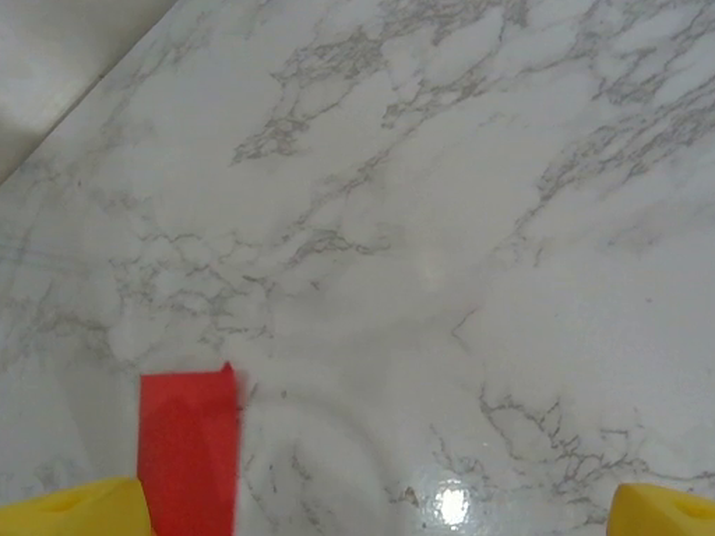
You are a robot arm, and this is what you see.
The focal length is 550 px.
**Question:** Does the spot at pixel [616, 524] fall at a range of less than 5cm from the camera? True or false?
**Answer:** False

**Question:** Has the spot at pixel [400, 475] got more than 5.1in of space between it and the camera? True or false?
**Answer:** True

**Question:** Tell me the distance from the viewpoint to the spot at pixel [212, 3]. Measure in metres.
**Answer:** 0.392m

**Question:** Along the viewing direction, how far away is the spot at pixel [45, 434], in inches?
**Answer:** 17.3in

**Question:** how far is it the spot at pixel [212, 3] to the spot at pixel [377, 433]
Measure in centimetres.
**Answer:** 32.1cm

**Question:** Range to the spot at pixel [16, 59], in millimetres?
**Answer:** 482mm

